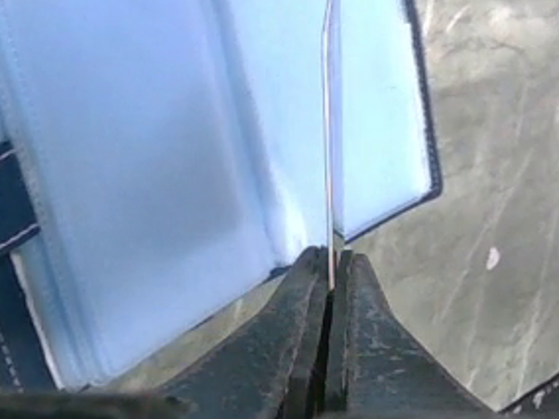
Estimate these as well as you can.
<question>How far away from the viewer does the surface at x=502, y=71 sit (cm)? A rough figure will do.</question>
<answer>32 cm</answer>
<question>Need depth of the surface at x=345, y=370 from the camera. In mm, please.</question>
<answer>88 mm</answer>
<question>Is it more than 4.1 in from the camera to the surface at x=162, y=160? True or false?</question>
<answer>true</answer>
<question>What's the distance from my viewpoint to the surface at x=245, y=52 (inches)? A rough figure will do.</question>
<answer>8 in</answer>
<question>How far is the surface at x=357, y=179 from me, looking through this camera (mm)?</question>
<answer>239 mm</answer>
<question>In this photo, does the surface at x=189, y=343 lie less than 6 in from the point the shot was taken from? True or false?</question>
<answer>false</answer>
